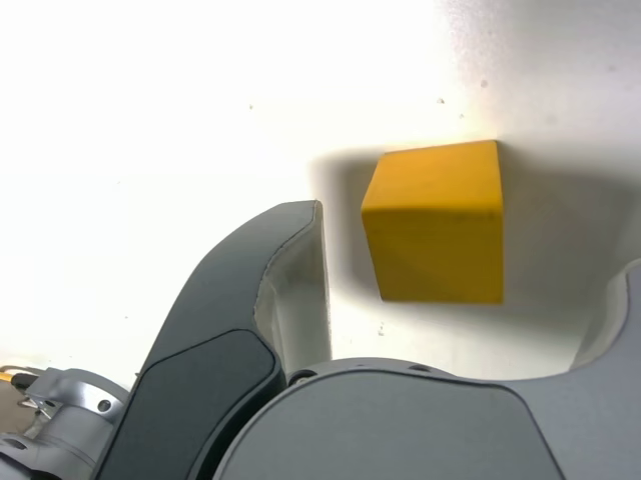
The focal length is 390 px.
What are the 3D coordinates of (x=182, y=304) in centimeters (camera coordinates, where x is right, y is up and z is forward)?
(-2.8, -1.3, 8.2)

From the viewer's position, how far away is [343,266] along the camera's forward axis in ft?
0.632

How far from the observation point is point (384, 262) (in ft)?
0.404

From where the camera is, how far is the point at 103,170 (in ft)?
0.660

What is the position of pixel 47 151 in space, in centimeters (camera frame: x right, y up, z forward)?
(-14.3, 4.7, 20.5)

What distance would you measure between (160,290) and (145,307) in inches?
1.13

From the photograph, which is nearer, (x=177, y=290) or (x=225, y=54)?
(x=225, y=54)

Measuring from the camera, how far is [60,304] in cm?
30.7

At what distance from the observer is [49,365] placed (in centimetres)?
39.6

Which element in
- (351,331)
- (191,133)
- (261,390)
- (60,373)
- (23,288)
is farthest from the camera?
(60,373)

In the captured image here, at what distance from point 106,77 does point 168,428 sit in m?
0.160

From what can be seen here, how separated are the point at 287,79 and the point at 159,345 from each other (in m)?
0.107

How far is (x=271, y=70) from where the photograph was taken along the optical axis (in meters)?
0.143

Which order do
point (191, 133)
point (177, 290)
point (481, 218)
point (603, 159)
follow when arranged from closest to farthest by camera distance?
1. point (481, 218)
2. point (603, 159)
3. point (191, 133)
4. point (177, 290)

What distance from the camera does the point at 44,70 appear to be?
174mm

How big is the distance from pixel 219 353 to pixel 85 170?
18.0 cm

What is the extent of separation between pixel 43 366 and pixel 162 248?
0.293 meters

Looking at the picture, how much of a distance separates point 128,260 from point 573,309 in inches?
9.50

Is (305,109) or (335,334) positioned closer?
(305,109)

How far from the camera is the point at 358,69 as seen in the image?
13.4 cm

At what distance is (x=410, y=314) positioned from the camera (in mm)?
199

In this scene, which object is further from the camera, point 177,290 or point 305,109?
point 177,290

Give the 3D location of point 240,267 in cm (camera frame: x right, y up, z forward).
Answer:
(-1.7, -0.6, 8.9)
